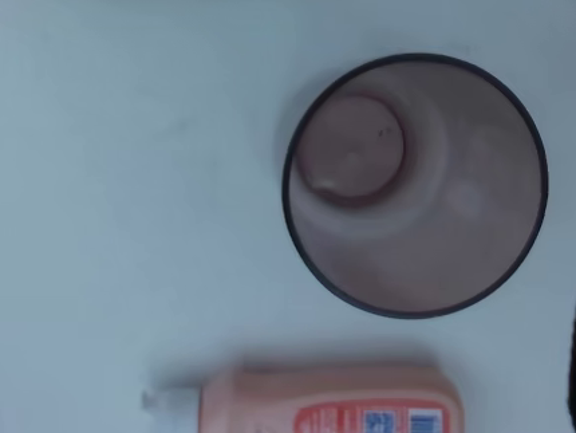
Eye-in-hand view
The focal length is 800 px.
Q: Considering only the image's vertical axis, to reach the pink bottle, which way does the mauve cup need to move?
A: Down
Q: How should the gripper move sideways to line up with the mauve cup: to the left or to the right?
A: Right
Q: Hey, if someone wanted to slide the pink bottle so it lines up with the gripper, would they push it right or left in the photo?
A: Left
